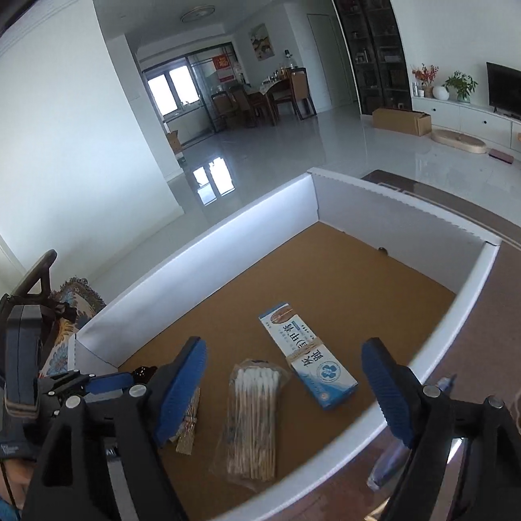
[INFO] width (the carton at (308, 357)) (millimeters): 36
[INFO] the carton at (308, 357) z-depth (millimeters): 214
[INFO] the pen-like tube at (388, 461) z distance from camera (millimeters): 156
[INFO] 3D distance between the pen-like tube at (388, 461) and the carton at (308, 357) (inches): 5.1
